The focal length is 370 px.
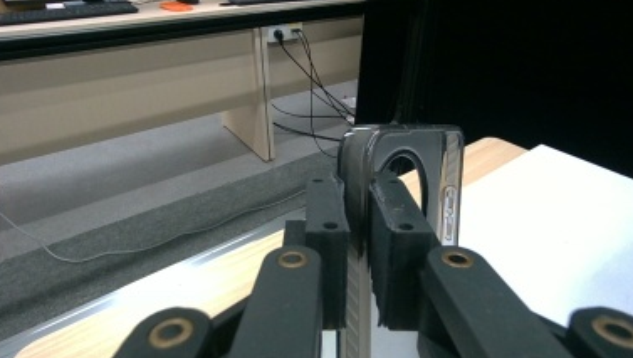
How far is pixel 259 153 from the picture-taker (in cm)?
191.5

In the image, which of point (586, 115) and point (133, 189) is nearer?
point (586, 115)

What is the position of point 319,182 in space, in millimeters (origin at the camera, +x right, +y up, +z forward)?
(1, -1, 108)

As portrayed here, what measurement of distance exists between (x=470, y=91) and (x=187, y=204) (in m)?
1.247

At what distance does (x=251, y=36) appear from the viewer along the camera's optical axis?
1515mm

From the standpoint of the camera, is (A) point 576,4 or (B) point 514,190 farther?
(A) point 576,4

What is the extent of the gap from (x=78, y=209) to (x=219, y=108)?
0.763 metres

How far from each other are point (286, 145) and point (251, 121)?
0.840 feet

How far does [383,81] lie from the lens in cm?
152.4

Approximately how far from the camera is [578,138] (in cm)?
104.9

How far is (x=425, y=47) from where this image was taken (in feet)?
4.515

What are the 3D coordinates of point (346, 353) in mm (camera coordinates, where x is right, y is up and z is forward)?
(9, -52, 108)

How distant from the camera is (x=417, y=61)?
4.610 feet

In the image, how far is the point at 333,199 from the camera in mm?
93

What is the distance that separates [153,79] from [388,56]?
92.5 centimetres

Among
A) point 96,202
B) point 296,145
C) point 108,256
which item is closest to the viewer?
point 108,256

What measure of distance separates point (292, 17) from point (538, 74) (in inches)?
30.81

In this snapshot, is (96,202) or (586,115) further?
(96,202)

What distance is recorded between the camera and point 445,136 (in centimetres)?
12.2

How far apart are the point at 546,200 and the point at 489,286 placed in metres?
0.535

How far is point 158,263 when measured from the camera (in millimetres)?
1340

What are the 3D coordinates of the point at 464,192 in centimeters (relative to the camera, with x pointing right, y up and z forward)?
(21.5, -2.0, 52.7)

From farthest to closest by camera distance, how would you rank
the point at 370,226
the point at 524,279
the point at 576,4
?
the point at 576,4 > the point at 524,279 > the point at 370,226
